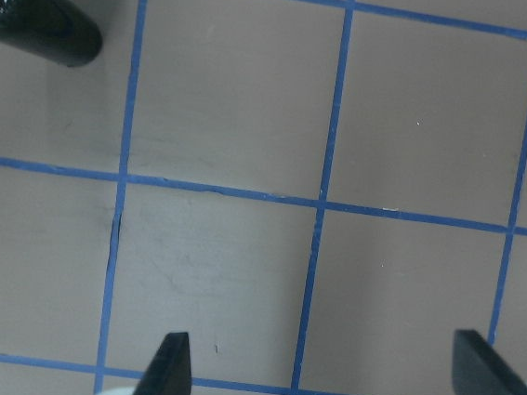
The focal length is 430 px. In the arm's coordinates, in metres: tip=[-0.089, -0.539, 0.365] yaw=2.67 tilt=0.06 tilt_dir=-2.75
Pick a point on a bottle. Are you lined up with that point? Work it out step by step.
Bottle: at (29, 17)
Spot straight below the gripper: (283, 216)
Gap right in the picture ≈ -0.218 m
Gap up in the picture ≈ 0.190 m
Picture right, in the arm's axes = (cos(yaw), sin(yaw)) = (cos(2.67), sin(2.67)) = (-0.891, 0.454)
Picture up, in the arm's axes = (-sin(yaw), cos(yaw)) = (-0.454, -0.891)
Move = gap right × picture right + gap up × picture up = -0.218 × (-0.891, 0.454) + 0.190 × (-0.454, -0.891) = (0.108, -0.268) m
Goal = tip + move = (-0.089, -0.539) + (0.108, -0.268) = (0.019, -0.807) m
Length of the move = √(0.108² + (-0.268)²) = 0.289 m
Lined up (within 0.02 m)? 0.289 ≥ 0.02, so no
